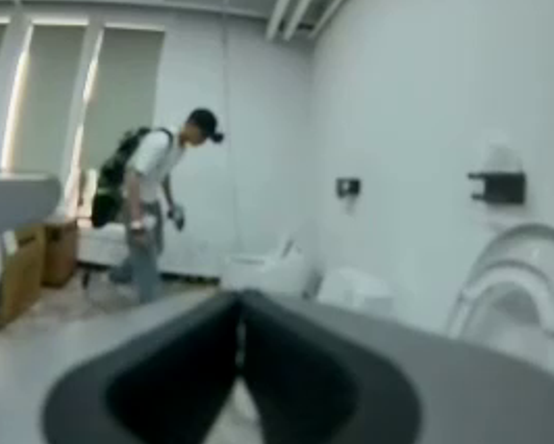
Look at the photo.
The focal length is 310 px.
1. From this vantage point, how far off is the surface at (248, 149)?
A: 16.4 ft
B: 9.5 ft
B: 9.5 ft
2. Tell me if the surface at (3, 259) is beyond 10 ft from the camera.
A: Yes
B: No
B: No
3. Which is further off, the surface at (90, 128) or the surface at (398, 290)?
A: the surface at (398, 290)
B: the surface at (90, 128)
B: the surface at (90, 128)
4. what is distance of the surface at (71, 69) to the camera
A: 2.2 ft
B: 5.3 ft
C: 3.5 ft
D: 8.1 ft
D: 8.1 ft
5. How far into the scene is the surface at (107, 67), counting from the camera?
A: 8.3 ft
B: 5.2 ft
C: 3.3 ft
A: 8.3 ft
